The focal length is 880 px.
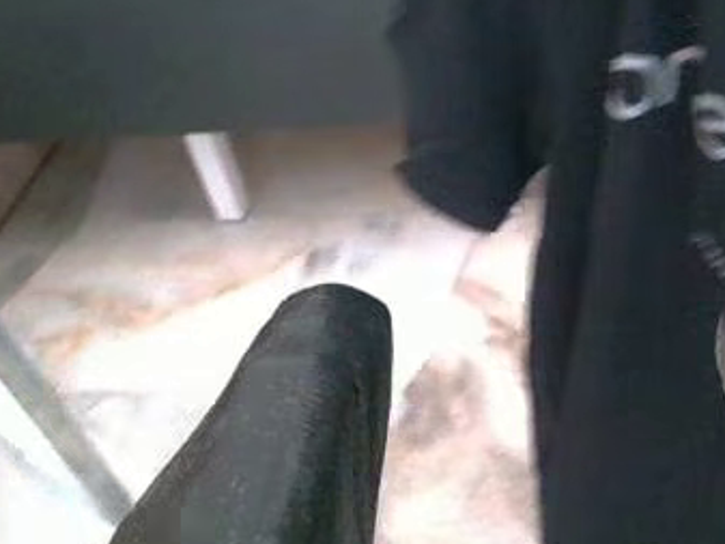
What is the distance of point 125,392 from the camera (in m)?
1.040

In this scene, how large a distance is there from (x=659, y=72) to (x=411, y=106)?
0.145 metres

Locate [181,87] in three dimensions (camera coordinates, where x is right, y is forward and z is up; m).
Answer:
(-0.192, 0.987, 0.201)

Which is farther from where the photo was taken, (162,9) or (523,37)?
(162,9)

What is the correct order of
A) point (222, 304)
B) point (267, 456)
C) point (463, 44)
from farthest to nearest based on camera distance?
point (222, 304) → point (463, 44) → point (267, 456)

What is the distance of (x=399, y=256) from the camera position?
1.123m

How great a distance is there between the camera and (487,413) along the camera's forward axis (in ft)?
3.051

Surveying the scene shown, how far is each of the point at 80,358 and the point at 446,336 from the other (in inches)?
16.97

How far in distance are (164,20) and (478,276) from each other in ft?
1.492

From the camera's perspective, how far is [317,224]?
3.912 feet

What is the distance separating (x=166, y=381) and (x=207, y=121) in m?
0.298

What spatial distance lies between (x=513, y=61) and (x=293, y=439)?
1.125ft

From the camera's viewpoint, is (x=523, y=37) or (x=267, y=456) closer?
(x=267, y=456)

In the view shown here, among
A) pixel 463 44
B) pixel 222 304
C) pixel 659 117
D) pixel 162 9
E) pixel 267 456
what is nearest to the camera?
pixel 267 456

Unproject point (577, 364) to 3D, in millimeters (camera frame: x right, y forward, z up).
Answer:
(113, 451, -49)

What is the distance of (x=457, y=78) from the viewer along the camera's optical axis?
0.405 meters

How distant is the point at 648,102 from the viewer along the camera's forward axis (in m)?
0.334

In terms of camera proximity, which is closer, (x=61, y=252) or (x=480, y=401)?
(x=480, y=401)

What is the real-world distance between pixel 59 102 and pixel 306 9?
306 mm

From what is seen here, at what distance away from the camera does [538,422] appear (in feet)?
1.760

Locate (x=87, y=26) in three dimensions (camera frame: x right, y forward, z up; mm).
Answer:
(-280, 954, 254)

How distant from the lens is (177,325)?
110.0cm

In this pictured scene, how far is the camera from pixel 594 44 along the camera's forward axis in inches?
13.43
